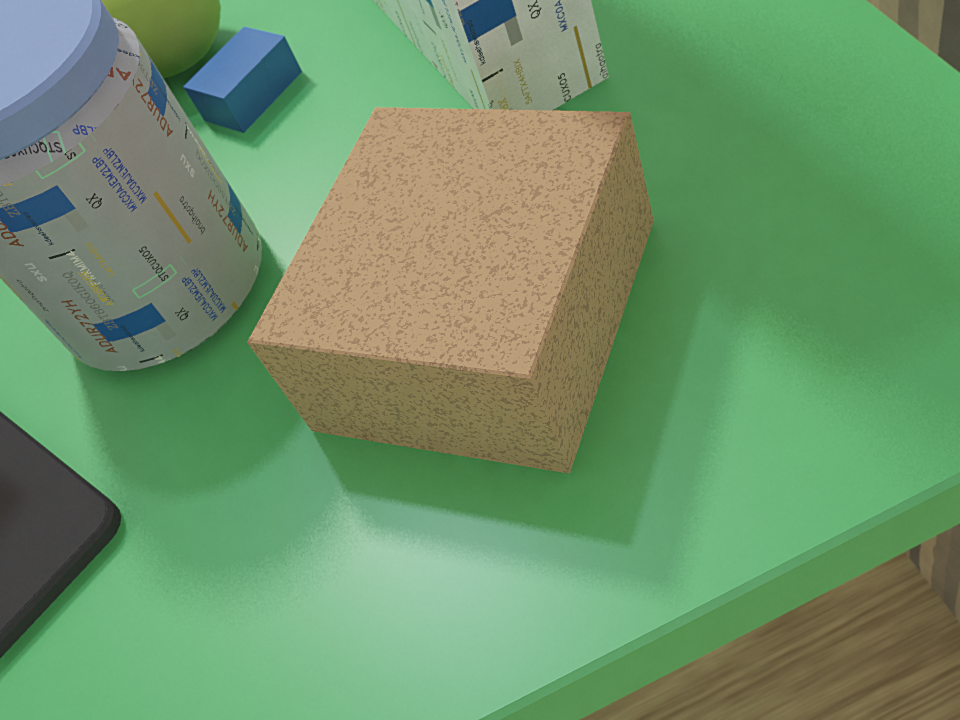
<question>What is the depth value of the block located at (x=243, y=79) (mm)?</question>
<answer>About 487 millimetres</answer>
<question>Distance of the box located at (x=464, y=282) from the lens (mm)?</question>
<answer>About 329 millimetres</answer>
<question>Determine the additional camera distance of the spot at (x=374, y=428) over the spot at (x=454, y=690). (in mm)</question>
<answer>About 52 millimetres</answer>
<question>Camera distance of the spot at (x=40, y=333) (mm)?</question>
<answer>About 453 millimetres</answer>
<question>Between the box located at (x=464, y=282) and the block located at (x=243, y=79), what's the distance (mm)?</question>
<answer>About 215 millimetres</answer>
